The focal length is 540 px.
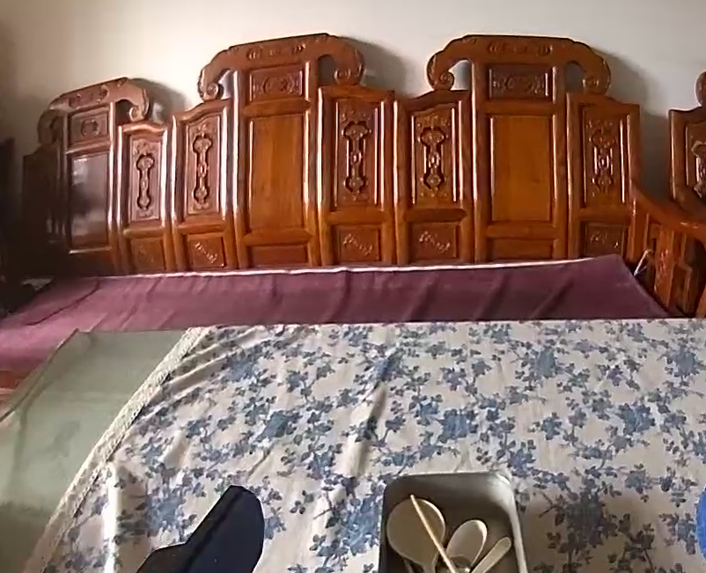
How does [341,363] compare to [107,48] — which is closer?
[341,363]

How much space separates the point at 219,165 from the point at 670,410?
1.418 meters

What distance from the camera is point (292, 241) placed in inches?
63.22

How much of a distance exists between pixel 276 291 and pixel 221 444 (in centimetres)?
78.1

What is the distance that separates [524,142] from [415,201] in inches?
13.86

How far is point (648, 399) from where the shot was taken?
2.099 ft

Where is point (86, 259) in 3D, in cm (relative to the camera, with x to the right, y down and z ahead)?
(-95.3, -11.2, 175.7)

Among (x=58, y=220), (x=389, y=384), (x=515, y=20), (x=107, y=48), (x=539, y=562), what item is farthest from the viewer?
(x=58, y=220)

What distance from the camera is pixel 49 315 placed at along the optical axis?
4.770 ft

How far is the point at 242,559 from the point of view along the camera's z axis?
0.103 m

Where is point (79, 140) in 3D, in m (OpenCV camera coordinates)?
(-0.996, -0.522, 1.712)

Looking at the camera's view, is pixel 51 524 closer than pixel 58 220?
Yes

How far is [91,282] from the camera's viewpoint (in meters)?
1.694

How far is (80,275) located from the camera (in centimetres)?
175.8

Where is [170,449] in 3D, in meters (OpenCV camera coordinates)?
(-0.248, 0.203, 0.662)

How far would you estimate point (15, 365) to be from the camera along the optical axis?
1242mm

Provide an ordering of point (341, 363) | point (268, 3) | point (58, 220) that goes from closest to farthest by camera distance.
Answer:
point (341, 363) → point (268, 3) → point (58, 220)

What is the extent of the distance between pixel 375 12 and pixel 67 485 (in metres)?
1.418

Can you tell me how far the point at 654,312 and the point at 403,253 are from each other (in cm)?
71.9

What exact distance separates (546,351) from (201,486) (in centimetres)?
53.8

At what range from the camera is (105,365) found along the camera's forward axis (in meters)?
0.896

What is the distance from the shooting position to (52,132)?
172.2 cm

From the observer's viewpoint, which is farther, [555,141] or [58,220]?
[58,220]
